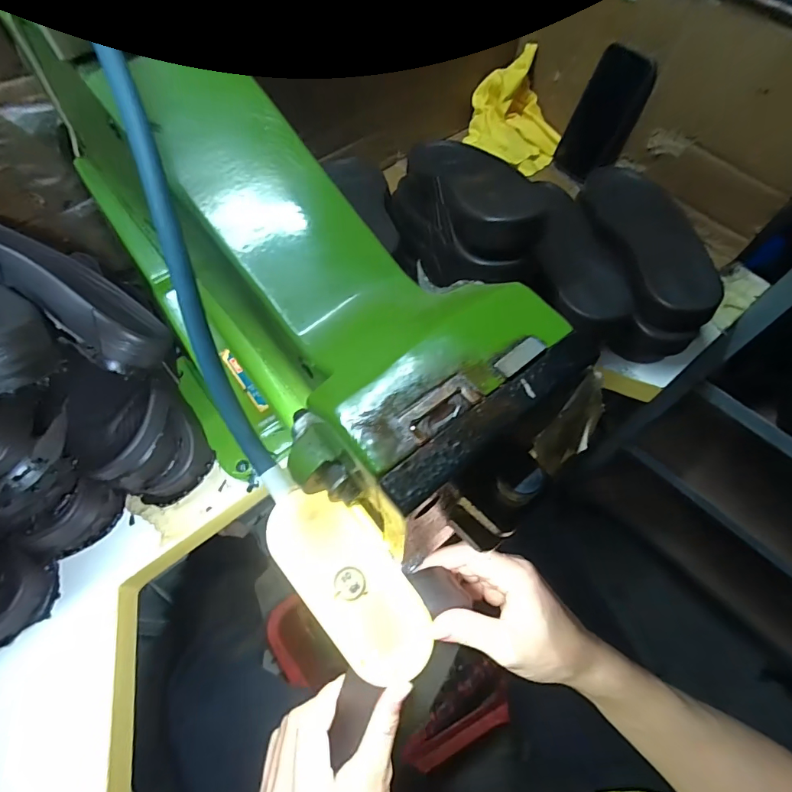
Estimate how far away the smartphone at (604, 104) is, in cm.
65.1
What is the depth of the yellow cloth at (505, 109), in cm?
70.1
